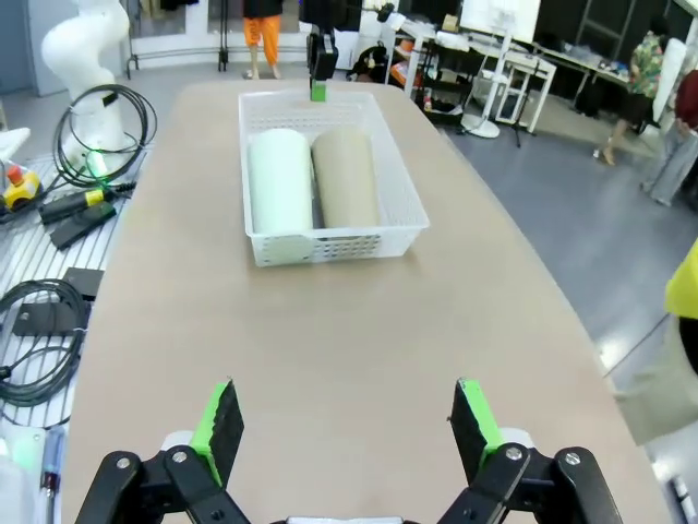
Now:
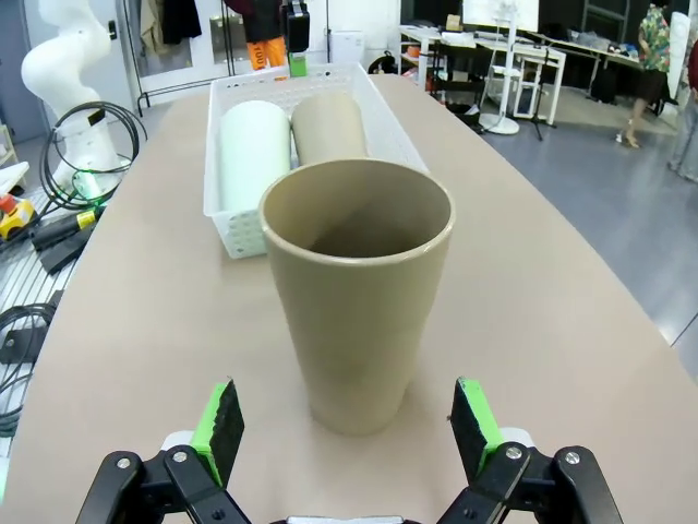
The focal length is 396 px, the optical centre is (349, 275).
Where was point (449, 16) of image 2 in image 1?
[447, 16]
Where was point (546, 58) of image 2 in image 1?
[536, 69]
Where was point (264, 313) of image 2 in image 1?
[287, 318]
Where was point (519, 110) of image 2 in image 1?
[502, 115]
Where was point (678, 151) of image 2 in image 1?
[653, 174]
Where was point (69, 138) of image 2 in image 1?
[81, 116]
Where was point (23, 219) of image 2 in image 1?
[30, 191]
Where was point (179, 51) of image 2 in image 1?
[173, 17]
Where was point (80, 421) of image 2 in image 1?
[134, 402]
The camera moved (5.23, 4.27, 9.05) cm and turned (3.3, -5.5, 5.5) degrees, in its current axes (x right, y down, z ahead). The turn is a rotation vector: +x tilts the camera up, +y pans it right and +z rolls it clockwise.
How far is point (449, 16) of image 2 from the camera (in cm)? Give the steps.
Same point in image 1: (447, 16)
Lens distortion: too large to triangulate
Depth by eye ≈ 255.3 cm
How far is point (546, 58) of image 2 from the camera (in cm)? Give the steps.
Same point in image 1: (536, 69)
Lens distortion: too large to triangulate
Depth by eye ≈ 260.1 cm
